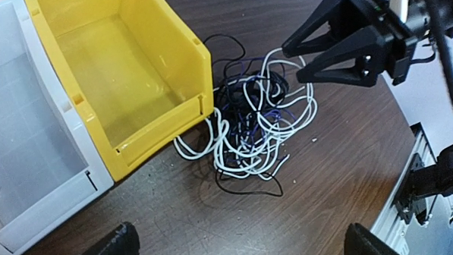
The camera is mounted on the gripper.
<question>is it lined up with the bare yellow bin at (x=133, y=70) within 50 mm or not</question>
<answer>no</answer>
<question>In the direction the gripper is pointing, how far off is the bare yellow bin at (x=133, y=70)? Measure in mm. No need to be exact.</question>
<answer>188 mm</answer>
